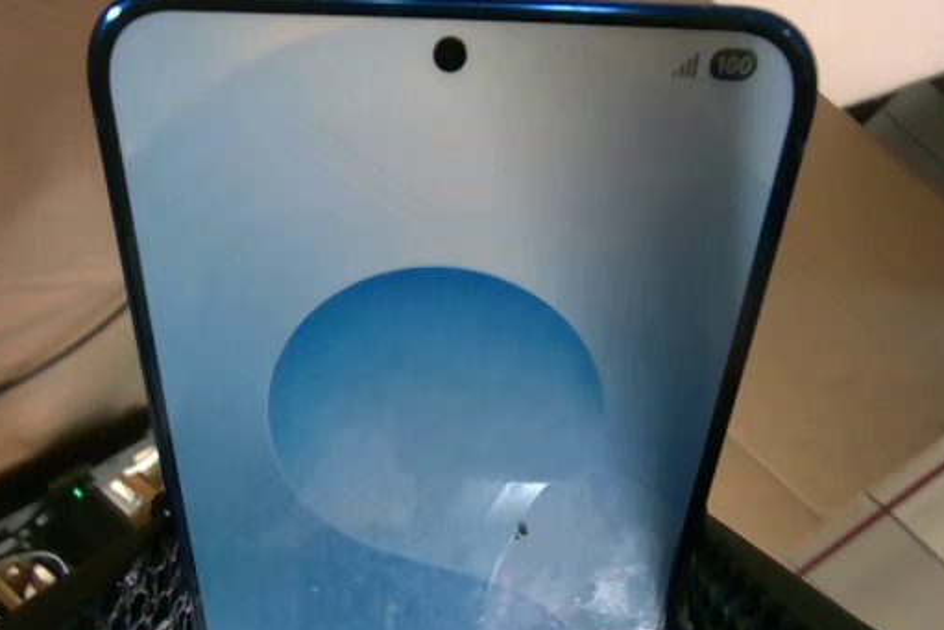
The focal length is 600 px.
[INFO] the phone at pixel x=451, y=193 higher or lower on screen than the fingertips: higher
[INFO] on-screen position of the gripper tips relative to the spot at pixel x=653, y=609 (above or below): above
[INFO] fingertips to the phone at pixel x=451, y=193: 0.056 metres
